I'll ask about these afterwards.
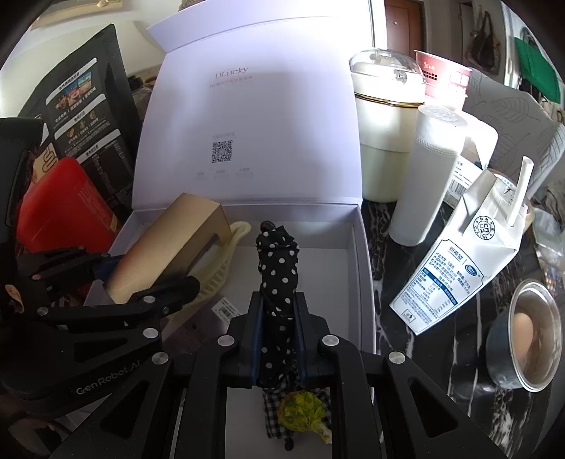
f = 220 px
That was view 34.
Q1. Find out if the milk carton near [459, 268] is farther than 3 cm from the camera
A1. Yes

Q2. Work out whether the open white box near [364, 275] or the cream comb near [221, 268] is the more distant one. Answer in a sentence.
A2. Checking the open white box near [364, 275] against the cream comb near [221, 268], the farther from the camera turns out to be the cream comb.

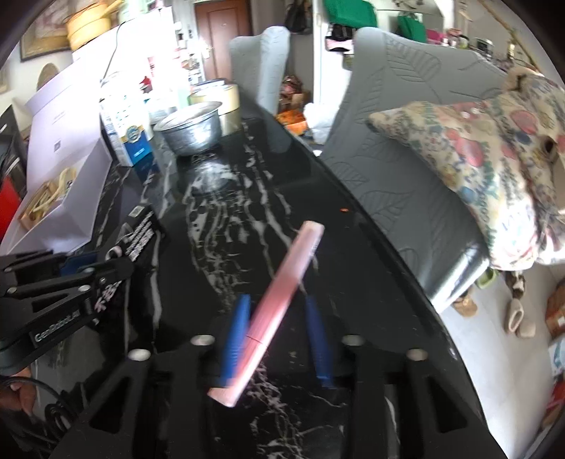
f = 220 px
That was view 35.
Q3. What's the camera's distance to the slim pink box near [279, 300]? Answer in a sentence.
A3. The camera depth at the slim pink box near [279, 300] is 12.4 cm.

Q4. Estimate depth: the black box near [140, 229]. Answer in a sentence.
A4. Measured from the camera, the black box near [140, 229] is 15.8 cm away.

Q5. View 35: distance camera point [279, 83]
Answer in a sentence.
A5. The distance between the lens and point [279, 83] is 47.5 cm.

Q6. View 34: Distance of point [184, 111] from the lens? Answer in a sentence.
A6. From where the picture was taken, point [184, 111] is about 17.4 cm away.

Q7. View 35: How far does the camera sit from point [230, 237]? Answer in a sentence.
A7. Point [230, 237] sits 16.9 cm from the camera.

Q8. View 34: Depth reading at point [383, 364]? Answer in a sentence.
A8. The distance between the lens and point [383, 364] is 6.2 cm.

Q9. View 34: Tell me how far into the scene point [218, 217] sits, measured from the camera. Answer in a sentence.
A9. From the lens, point [218, 217] is about 15.1 cm away.

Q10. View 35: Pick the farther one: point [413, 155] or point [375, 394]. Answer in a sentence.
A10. Depth comparison of point [413, 155] and point [375, 394]: the farther is point [413, 155].

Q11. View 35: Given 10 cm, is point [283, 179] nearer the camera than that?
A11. No

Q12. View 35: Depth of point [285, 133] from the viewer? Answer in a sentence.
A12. Along the camera's viewing axis, point [285, 133] is 28.6 cm out.

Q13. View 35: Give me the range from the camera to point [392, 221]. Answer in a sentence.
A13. The picture puts point [392, 221] at a depth of 30.3 cm.

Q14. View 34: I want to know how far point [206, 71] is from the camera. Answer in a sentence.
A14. The distance from the camera to point [206, 71] comes out to 16.8 cm.

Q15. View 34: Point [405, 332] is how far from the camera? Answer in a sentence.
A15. The range from the camera to point [405, 332] is 14.1 cm.

